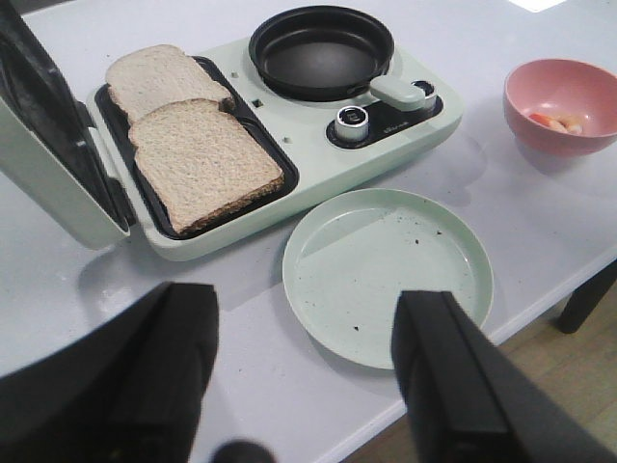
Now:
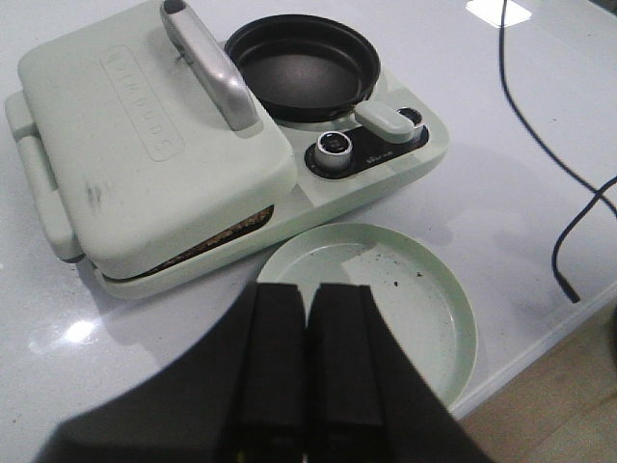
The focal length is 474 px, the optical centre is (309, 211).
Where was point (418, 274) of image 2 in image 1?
[438, 232]
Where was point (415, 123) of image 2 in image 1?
[428, 93]
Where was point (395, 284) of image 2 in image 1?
[416, 242]
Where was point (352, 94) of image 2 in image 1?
[369, 72]
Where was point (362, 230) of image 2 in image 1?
[384, 195]
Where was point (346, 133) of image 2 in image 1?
[364, 108]
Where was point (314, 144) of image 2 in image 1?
[334, 119]
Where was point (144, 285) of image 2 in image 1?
[190, 247]
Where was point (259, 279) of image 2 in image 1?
[289, 243]
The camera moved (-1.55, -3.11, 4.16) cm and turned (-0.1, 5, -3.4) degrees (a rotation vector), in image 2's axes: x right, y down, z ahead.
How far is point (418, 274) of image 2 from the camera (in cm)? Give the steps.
Match in image 1: (438, 232)
Lens distortion: small
Corrected for the turn = (438, 232) rotated by (0.1, -5, 3.4) degrees = (393, 237)
Disparity in y = 237 - 274 = -37 px
Pixels from centre = 237 - 211 = 26 px
Depth = (focal length × move down - pixels from centre × move ahead) / disparity = (474 × (-3.11) - 26 × 4.16) / (-37) = (-1474.14 - 108.16) / (-37) = -1582.3 / (-37) = 42.8 cm
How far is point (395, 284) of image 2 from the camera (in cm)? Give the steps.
Match in image 1: (416, 242)
Lens distortion: small
Corrected for the turn = (416, 242) rotated by (0.1, -5, 3.4) degrees = (371, 246)
Disparity in y = 246 - 284 = -38 px
Pixels from centre = 246 - 211 = 35 px
Depth = (focal length × move down - pixels from centre × move ahead) / disparity = (474 × (-3.11) - 35 × 4.16) / (-38) = (-1474.14 - 145.6) / (-38) = -1619.74 / (-38) = 42.6 cm
